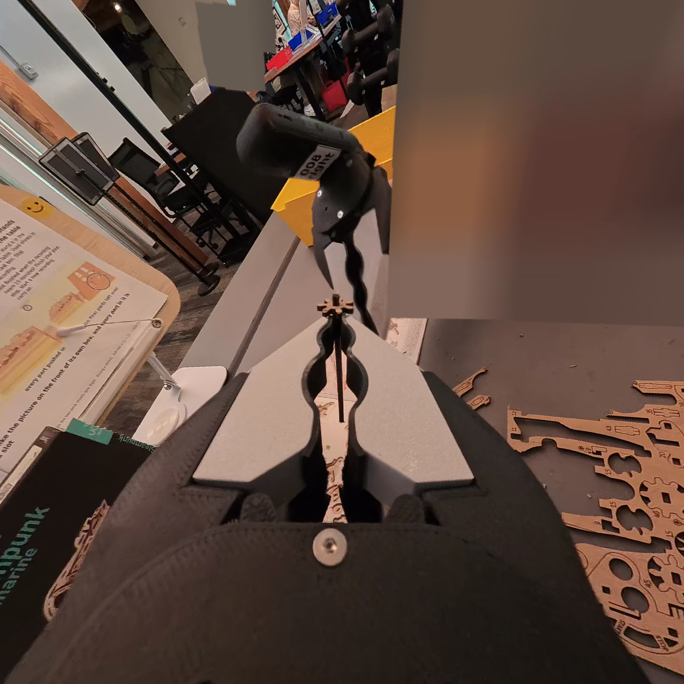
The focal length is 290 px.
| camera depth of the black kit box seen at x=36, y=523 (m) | 0.233 |
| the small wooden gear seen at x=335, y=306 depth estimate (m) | 0.136 |
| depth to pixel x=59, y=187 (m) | 3.324 |
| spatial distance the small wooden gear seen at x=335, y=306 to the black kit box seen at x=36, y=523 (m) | 0.309 |
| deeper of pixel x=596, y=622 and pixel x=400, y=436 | pixel x=400, y=436 |
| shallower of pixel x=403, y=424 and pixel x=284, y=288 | pixel x=403, y=424 |
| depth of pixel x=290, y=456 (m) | 0.069 |
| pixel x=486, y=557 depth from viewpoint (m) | 0.049 |
